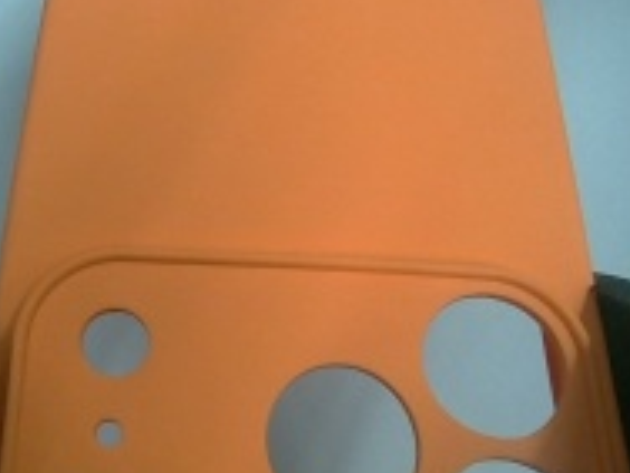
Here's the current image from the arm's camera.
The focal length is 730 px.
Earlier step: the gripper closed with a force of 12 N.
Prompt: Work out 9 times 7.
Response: 63

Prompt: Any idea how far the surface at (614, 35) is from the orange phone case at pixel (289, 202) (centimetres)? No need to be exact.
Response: 18 cm

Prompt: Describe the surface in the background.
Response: It is a plain, pale grey-blue surface.

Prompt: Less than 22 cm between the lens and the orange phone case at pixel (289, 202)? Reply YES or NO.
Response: YES

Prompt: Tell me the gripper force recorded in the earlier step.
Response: 12 N

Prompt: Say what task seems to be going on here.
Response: Handling or inspecting a phone case

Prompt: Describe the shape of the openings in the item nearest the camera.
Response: The openings are round.

